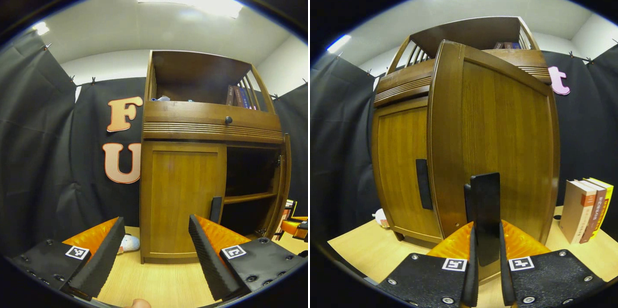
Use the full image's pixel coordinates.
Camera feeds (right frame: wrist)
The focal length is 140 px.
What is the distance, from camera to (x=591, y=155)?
26.34 inches

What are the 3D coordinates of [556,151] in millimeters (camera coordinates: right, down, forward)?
(226, -8, 291)

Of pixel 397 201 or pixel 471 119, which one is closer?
pixel 471 119

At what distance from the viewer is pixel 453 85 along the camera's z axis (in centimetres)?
14.8

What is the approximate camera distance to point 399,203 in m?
0.422

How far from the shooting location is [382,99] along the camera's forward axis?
39.6 cm

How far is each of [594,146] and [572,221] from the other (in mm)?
672

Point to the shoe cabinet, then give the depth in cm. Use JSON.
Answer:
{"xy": [485, 140], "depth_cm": 17.5}

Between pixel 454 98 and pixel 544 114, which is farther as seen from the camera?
pixel 544 114

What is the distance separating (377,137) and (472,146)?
417 mm

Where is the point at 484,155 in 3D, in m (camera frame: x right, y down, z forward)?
(0.026, 0.001, 0.175)

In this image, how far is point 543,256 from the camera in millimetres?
54

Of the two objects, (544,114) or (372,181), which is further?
(372,181)

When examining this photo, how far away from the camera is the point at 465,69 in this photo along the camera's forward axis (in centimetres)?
15.6

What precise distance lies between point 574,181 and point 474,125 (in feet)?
1.831

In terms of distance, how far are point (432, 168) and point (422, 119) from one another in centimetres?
27.5

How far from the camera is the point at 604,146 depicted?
620mm

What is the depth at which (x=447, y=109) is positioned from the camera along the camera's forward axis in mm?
146
